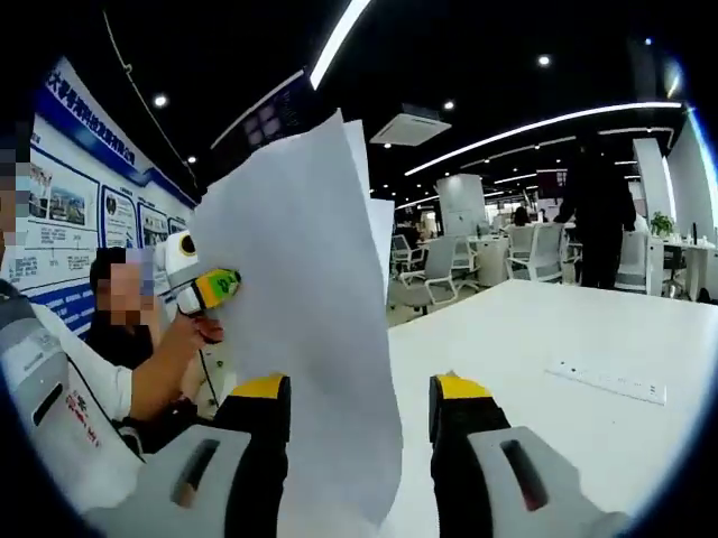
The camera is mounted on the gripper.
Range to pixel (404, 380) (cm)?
41.9 cm
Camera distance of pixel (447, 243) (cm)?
234.6 cm
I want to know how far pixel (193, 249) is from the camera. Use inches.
9.1 in
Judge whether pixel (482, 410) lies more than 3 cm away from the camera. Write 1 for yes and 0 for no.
1
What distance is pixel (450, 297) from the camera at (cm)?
208.2 cm
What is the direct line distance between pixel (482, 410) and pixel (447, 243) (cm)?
246.2 cm
